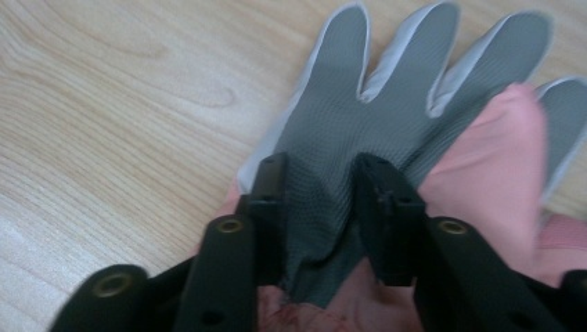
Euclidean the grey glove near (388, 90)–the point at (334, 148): 3 cm.
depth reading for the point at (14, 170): 12 cm.
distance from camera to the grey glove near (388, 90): 12 cm.
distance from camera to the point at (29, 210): 12 cm.
